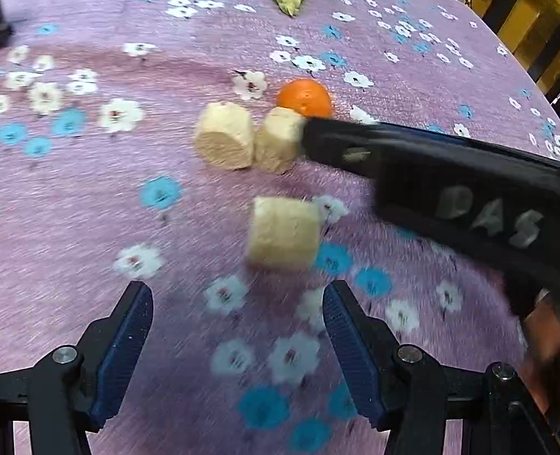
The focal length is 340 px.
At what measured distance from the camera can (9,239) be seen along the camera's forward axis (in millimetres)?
132

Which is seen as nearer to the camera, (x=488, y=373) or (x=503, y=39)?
(x=488, y=373)

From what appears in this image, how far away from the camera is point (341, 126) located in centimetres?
11.6

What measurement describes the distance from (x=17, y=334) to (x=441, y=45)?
1.668 feet

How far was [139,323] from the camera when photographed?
3.84 inches

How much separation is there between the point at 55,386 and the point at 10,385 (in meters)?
0.017

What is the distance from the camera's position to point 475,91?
328 mm

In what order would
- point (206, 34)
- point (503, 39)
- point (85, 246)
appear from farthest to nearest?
point (503, 39)
point (206, 34)
point (85, 246)

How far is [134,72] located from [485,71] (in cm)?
44.2

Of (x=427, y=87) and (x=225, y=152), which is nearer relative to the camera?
(x=225, y=152)

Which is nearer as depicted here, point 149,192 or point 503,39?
point 149,192

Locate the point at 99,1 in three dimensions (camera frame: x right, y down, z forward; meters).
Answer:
(-0.171, -0.219, 0.242)

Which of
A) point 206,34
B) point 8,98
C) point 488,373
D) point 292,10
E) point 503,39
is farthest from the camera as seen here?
point 503,39

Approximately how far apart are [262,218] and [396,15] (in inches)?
15.73

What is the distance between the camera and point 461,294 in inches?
7.37

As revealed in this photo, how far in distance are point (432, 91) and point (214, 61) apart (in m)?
0.214

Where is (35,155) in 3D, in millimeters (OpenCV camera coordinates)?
(-140, -39, 156)

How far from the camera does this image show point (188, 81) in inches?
8.05

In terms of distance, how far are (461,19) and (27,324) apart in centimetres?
71.7

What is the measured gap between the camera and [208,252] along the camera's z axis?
159 mm

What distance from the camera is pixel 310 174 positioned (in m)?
0.198

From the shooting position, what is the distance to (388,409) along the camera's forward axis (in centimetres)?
6.7

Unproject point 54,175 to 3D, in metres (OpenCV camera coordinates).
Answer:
(-0.122, -0.027, 0.154)
